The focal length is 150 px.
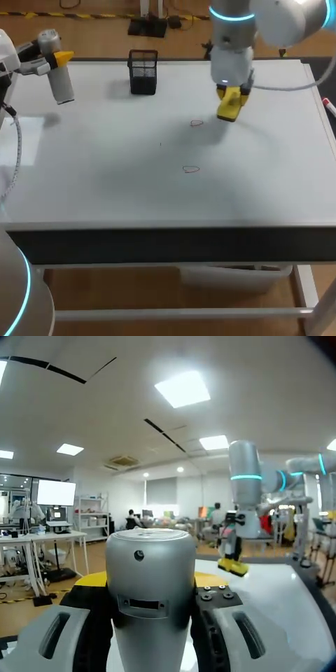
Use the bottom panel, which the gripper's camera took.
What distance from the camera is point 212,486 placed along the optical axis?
5084 mm

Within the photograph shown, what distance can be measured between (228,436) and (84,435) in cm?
308.4

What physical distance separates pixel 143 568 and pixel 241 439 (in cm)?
362.8

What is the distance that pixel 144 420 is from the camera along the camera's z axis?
7.482ft

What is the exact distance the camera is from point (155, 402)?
187.6cm

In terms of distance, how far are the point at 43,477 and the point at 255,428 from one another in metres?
6.552

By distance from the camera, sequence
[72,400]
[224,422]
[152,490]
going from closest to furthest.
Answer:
[72,400] → [224,422] → [152,490]

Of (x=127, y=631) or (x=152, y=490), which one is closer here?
(x=127, y=631)

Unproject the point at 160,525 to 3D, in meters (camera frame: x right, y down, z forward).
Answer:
(-0.119, 0.364, 2.432)

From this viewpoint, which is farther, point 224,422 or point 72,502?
point 224,422

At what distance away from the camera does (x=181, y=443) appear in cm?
336.1

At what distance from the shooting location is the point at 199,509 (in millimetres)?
5066

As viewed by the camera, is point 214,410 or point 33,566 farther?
point 214,410

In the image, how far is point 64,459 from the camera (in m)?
3.505

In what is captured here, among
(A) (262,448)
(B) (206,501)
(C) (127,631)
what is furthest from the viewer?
(B) (206,501)

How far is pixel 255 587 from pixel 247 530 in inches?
9.30

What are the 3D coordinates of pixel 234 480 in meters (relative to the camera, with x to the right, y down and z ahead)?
(0.195, -0.068, 0.397)

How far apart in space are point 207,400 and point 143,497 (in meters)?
4.966

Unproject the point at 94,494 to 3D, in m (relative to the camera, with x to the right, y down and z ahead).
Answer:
(-2.569, -0.349, 4.732)

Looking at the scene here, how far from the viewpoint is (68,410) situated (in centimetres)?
163.4

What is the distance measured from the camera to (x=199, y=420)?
238.0 centimetres

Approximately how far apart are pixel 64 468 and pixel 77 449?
1935 mm

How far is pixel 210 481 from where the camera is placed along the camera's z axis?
511.3 centimetres
